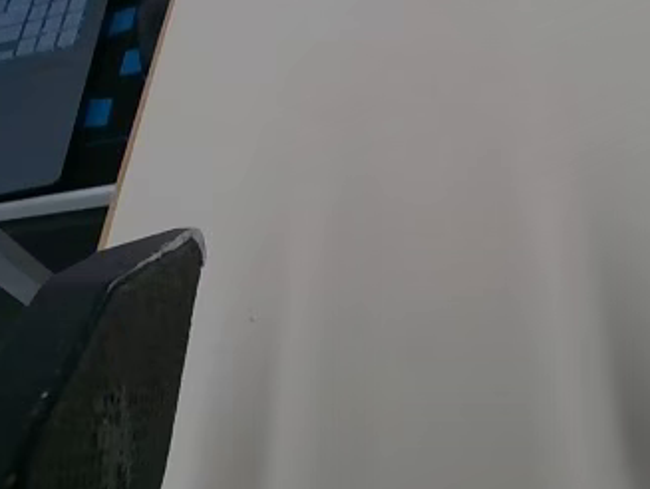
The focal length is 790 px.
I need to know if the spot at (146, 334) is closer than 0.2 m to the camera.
yep
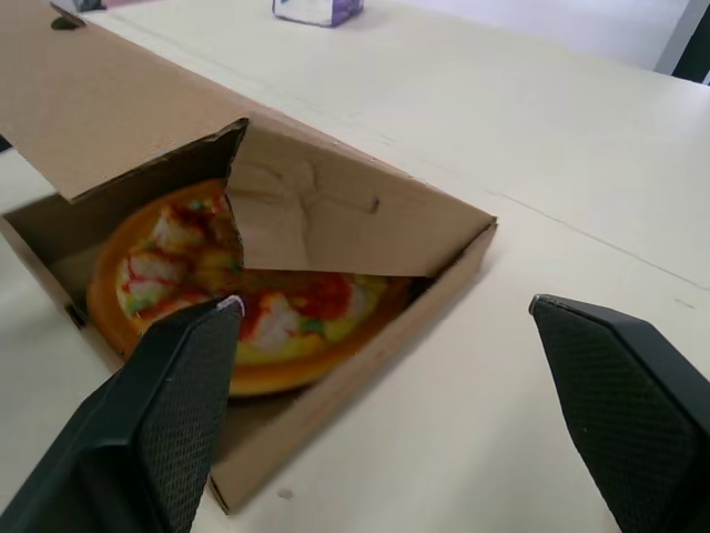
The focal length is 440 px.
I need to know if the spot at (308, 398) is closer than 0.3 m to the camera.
yep
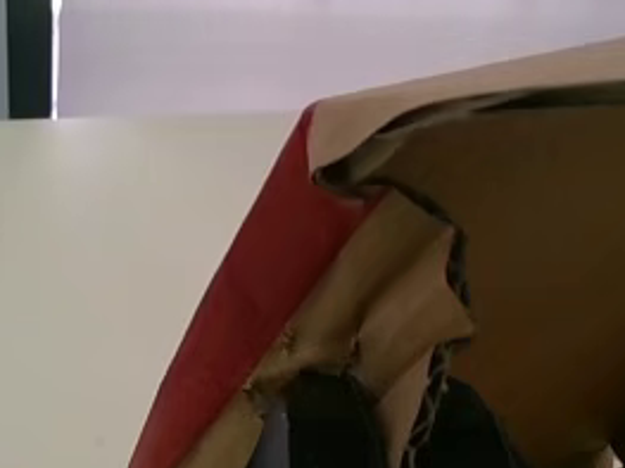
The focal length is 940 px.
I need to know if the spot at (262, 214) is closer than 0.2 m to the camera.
yep
